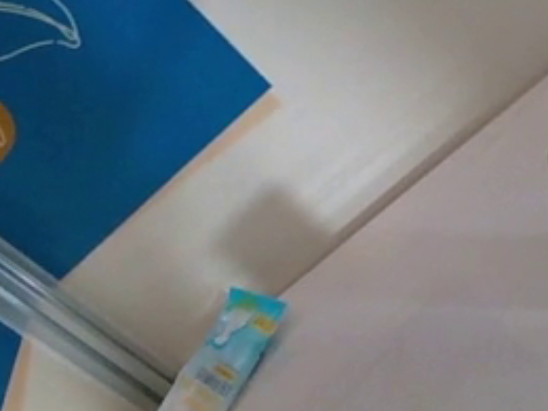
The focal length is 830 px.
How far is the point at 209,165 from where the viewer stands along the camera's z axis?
0.687 meters

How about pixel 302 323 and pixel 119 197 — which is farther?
pixel 119 197

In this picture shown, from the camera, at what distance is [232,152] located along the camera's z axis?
684 millimetres

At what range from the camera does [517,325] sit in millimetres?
470

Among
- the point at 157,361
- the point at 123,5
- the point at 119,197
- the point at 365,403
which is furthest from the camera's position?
the point at 157,361

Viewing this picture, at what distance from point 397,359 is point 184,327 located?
0.918ft

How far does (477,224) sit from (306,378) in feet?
0.536

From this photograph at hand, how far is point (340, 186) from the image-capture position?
0.704 metres

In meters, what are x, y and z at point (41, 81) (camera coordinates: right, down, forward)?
(-0.173, -0.091, 0.645)

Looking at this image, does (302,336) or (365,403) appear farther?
(302,336)

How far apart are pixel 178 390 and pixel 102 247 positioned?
5.46 inches

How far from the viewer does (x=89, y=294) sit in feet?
2.404

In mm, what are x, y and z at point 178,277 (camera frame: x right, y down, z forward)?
(-83, 64, 734)

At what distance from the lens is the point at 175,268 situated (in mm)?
729

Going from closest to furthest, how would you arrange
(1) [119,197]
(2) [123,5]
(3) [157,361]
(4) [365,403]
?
1. (4) [365,403]
2. (2) [123,5]
3. (1) [119,197]
4. (3) [157,361]

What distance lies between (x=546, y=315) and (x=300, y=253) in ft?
0.998

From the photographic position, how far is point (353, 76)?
0.661m

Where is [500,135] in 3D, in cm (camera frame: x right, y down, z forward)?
(17.2, -5.2, 62.2)

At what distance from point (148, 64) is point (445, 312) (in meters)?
0.294

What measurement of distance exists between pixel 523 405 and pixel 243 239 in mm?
345

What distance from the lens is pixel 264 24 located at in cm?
63.8

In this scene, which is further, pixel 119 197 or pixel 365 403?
pixel 119 197

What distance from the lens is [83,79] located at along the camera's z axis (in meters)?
0.646
